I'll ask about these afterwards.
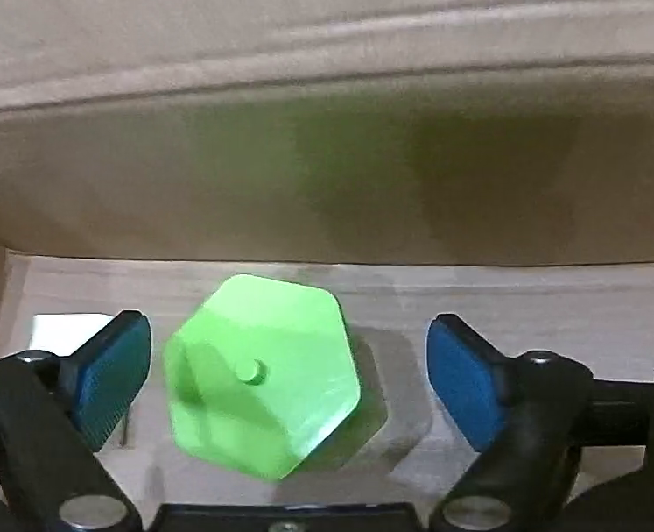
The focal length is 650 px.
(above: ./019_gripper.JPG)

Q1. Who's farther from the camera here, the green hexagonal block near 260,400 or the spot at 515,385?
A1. The green hexagonal block near 260,400

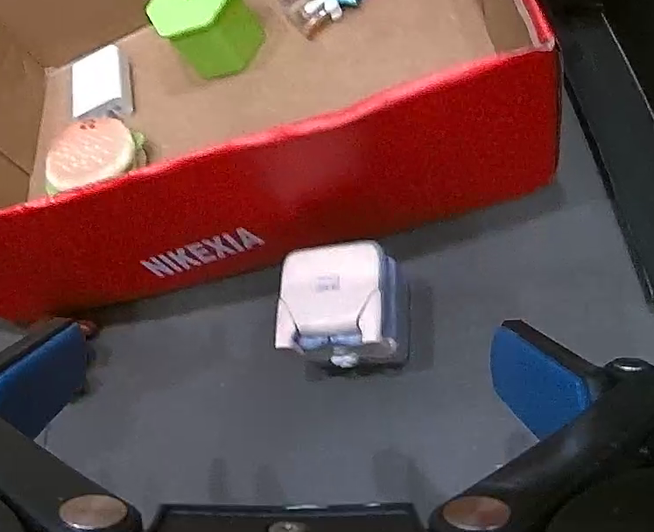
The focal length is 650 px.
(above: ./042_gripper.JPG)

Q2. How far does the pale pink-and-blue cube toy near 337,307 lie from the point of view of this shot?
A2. Approx. 23.8 centimeters

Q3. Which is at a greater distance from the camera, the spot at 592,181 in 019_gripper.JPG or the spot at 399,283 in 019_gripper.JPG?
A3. The spot at 399,283 in 019_gripper.JPG

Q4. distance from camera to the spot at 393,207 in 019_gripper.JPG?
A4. Approx. 16.3 centimeters

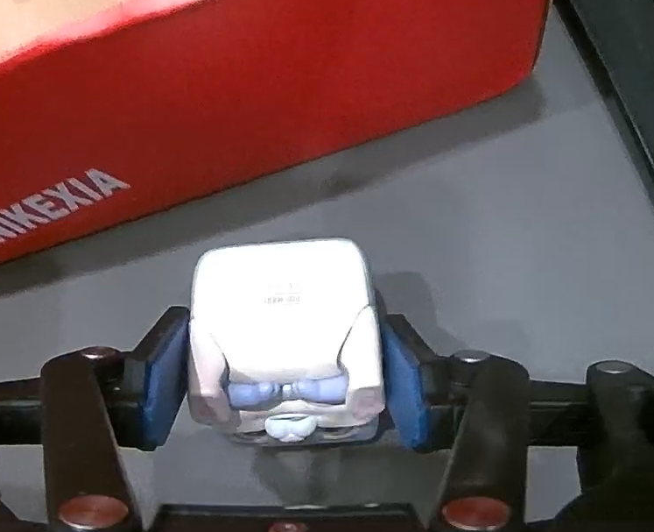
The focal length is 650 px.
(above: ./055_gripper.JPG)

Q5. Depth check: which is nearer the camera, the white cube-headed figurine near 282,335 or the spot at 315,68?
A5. The white cube-headed figurine near 282,335

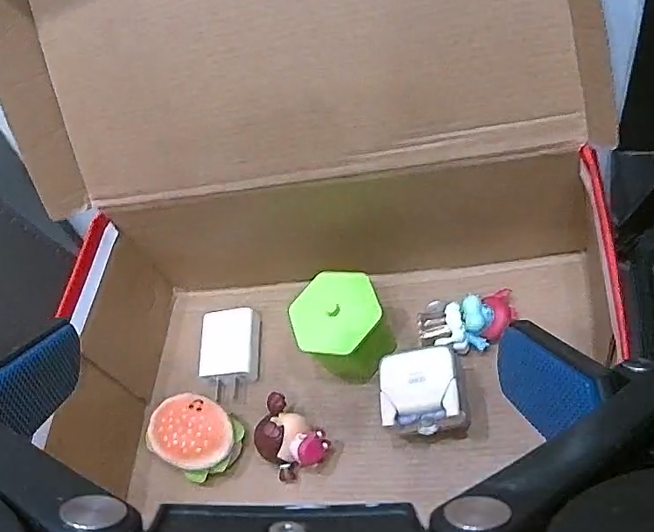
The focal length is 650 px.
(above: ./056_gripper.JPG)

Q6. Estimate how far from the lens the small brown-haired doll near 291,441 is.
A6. Approx. 36.2 centimeters

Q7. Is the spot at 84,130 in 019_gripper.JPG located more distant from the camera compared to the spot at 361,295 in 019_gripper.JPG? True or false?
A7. False

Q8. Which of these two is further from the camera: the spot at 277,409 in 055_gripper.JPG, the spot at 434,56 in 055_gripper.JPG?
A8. The spot at 434,56 in 055_gripper.JPG

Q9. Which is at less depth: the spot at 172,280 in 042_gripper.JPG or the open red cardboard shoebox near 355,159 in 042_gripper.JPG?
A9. The open red cardboard shoebox near 355,159 in 042_gripper.JPG

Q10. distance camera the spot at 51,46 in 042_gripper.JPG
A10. Approx. 40.0 centimeters

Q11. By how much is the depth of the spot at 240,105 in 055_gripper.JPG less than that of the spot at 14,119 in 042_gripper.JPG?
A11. 21.5 centimeters

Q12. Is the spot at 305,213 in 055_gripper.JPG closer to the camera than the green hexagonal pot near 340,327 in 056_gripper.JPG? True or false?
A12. True

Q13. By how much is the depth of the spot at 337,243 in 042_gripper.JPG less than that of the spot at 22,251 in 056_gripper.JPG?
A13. 12.6 centimeters

